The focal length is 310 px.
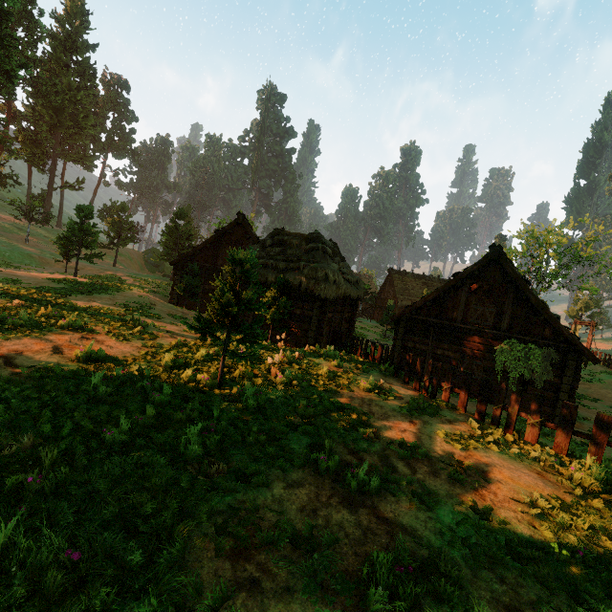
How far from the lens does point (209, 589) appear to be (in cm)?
291

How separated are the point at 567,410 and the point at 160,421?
29.8 ft

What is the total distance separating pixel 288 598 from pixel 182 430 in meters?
3.29

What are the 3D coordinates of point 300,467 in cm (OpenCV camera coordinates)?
(-9, 268, 508)

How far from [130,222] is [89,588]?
47.4 m

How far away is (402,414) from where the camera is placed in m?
8.11

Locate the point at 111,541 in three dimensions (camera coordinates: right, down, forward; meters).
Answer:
(-1.99, 2.42, 3.14)

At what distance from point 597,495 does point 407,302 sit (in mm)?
35862

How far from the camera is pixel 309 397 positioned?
8195 mm

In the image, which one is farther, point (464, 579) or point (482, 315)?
point (482, 315)

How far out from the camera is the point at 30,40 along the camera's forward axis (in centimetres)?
3706

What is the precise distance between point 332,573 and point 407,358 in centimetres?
924

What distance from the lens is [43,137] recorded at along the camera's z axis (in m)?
43.1

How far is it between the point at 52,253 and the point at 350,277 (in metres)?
37.4

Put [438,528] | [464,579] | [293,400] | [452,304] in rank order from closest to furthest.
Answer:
[464,579] < [438,528] < [293,400] < [452,304]

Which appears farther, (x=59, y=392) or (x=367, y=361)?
(x=367, y=361)

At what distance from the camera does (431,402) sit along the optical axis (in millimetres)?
9883

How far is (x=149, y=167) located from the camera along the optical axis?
6869 cm

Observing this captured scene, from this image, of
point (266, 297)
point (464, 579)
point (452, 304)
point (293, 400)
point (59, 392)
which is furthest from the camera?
point (452, 304)

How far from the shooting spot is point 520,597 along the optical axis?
3.42 metres

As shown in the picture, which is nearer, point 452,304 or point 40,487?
point 40,487

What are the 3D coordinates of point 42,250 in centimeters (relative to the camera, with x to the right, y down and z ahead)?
(-3086, -655, 3584)

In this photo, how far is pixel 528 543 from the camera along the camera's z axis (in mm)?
4227
